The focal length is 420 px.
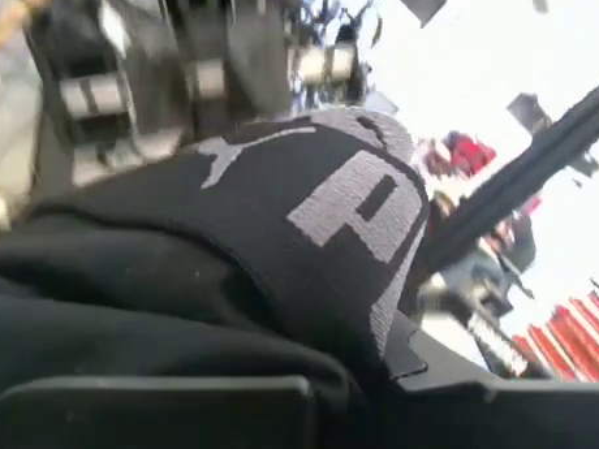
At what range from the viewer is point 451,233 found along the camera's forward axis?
17.65 inches

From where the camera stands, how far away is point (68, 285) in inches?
2.46

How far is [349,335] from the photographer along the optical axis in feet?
0.223

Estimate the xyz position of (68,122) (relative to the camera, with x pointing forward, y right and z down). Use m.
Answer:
(0.233, -0.131, -0.057)

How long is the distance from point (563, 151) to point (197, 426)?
45.5 cm

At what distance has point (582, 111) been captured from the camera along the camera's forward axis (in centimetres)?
39.1

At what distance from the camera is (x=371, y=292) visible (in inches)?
2.88

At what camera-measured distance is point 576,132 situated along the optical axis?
1.295 feet

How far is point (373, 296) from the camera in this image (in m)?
0.073

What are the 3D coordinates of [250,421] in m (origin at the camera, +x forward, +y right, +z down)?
(0.035, -0.004, 0.016)

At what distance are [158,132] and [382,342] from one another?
0.209 m

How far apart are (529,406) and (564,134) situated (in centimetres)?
44.2

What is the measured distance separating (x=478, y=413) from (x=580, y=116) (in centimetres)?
44.3

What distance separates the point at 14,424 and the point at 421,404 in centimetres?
4.2

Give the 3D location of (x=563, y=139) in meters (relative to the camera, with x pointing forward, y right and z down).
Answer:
(0.401, 0.247, -0.079)

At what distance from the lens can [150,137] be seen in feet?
0.786

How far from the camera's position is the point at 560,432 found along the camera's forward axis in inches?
1.43
